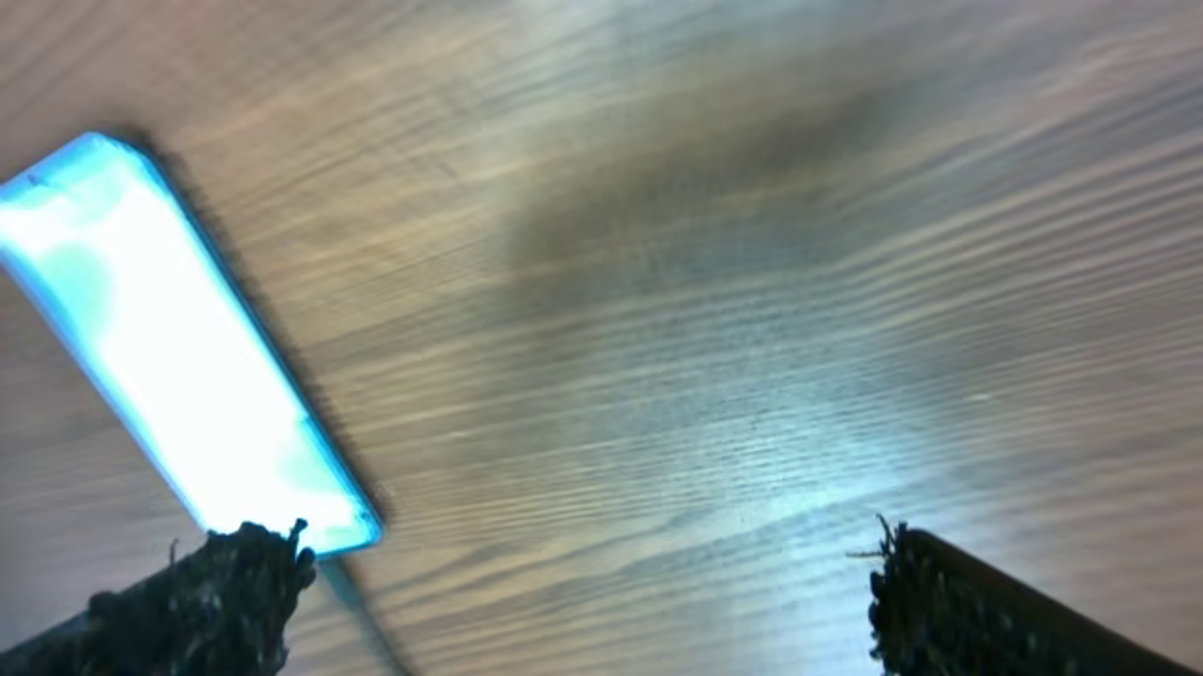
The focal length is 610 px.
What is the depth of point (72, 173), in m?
0.190
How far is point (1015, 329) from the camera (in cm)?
15.9
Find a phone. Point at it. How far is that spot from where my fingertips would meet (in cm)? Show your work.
Where the fingertips would meet: at (595, 559), depth ≈ 9.5 cm
Phone: at (109, 260), depth ≈ 19.8 cm
Forward = object depth - fingertip depth = 19.8 - 9.5 = 10.3 cm
Right of the fingertips ≈ -15.9 cm
Down from the fingertips ≈ -5.9 cm
Total distance = √(forward² + right² + down²) = √(10.3² + (-15.9)² + (-5.9)²) = 19.8 cm
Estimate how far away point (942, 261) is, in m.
0.156
